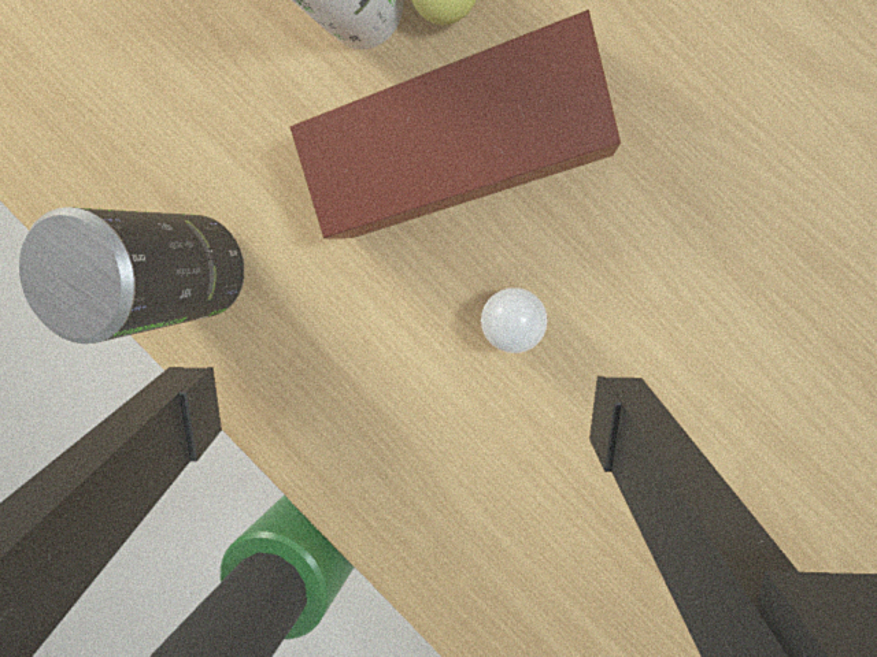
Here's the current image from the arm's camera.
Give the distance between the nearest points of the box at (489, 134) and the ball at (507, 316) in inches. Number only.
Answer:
2.3
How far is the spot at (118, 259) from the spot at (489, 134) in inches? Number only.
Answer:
8.1
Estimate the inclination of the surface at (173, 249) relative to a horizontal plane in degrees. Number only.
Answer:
90
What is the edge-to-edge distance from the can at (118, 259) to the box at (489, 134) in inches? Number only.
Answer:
3.2
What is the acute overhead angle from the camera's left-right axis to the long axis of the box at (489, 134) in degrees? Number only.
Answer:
16
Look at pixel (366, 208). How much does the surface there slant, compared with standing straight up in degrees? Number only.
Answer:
90
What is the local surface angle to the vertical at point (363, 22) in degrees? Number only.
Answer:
0
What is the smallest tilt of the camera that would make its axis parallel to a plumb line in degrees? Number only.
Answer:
16
